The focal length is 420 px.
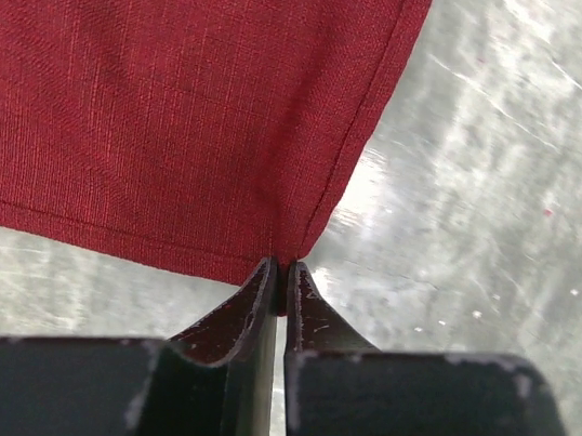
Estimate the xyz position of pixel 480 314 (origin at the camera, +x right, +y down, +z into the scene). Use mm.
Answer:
(82, 42, 180)

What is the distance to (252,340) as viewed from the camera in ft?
0.264

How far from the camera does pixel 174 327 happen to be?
17.3 centimetres

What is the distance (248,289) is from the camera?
0.112 meters

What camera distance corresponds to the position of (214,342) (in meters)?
0.078

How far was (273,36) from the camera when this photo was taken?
14.2cm

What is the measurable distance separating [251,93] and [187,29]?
0.094 ft

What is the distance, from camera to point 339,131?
0.149m

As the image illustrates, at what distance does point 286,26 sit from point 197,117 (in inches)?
1.69

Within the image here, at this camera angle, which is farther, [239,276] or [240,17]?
[239,276]

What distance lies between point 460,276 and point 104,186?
144 millimetres

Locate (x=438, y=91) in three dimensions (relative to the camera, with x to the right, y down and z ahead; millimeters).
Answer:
(54, -46, 152)

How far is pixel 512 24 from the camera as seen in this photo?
0.147m

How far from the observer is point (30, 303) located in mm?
167

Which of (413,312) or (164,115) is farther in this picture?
(413,312)

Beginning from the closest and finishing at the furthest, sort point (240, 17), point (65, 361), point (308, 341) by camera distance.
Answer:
point (65, 361) → point (308, 341) → point (240, 17)

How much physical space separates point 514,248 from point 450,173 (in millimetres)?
44

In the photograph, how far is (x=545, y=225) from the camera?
170 millimetres

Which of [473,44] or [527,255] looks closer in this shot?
[473,44]

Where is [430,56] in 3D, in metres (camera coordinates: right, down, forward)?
(0.049, -0.057, 0.149)

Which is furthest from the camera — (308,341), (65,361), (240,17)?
(240,17)

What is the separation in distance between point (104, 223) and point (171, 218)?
0.024 metres
